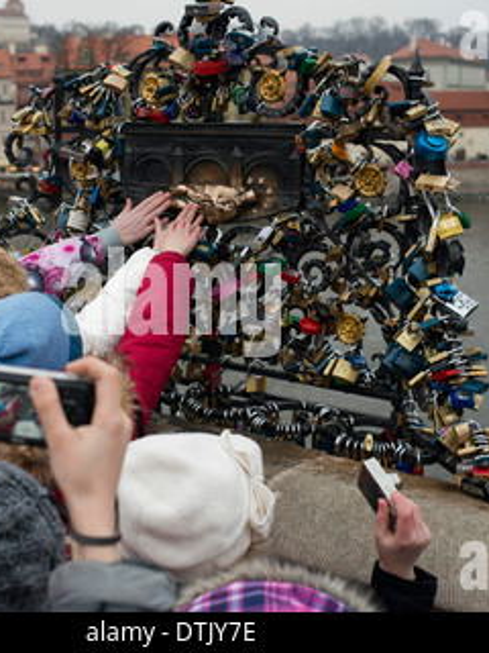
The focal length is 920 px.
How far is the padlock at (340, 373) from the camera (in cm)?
412.5
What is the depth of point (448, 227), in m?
3.61
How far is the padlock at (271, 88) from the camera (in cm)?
407.4
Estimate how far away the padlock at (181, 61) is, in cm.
423.8
